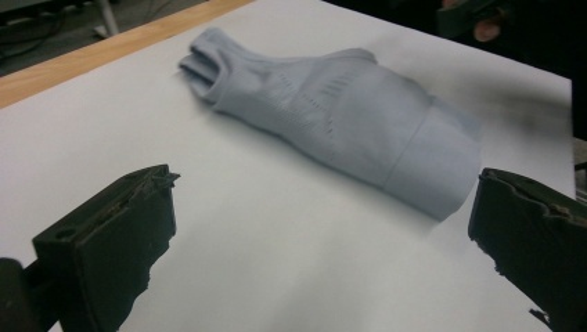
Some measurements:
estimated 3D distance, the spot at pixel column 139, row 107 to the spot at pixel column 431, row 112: 288 mm
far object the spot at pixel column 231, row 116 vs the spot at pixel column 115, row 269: the spot at pixel column 231, row 116
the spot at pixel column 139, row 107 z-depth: 313 mm
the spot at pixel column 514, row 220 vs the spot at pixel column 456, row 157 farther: the spot at pixel column 456, row 157
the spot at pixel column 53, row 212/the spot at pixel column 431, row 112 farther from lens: the spot at pixel column 431, row 112
